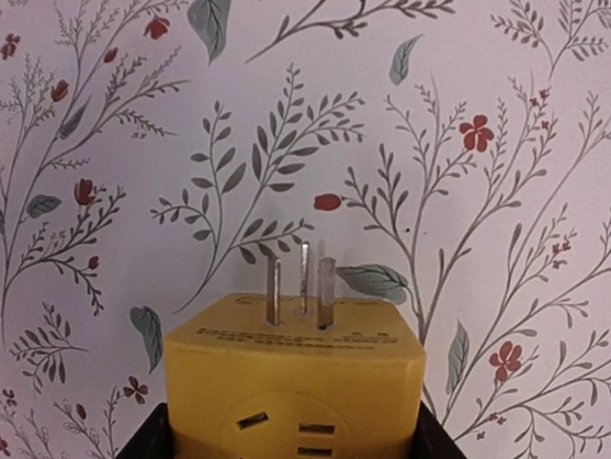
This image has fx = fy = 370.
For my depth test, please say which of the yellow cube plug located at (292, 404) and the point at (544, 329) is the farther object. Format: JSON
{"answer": "point at (544, 329)"}

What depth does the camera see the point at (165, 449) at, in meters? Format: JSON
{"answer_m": 0.076}

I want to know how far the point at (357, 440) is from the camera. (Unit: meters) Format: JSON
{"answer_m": 0.072}

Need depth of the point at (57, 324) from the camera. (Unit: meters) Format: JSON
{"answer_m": 0.142}

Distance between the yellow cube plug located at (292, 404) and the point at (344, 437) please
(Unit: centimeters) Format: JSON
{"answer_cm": 1.4}

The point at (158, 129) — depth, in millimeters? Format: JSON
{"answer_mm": 137}

